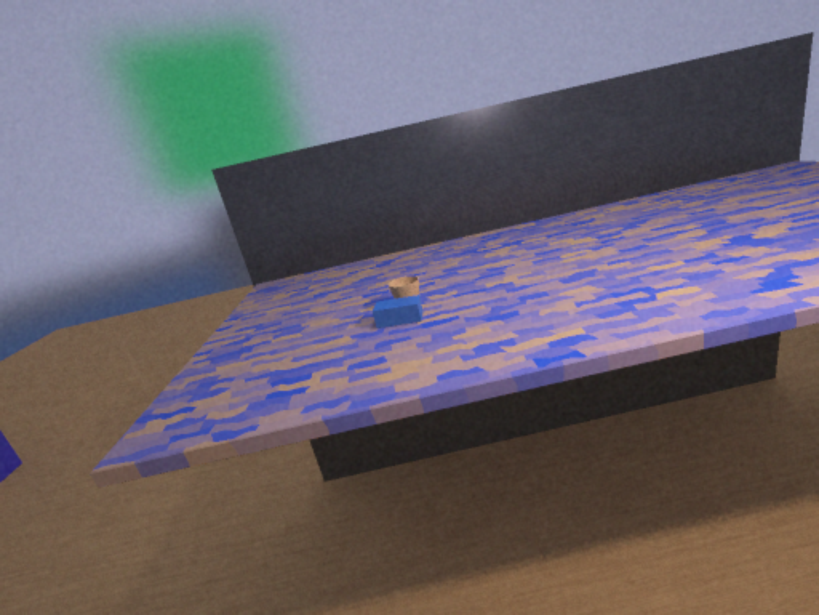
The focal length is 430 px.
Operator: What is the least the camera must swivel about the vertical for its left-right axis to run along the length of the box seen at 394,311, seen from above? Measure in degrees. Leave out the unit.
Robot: 6
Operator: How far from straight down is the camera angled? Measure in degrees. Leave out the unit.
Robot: 69
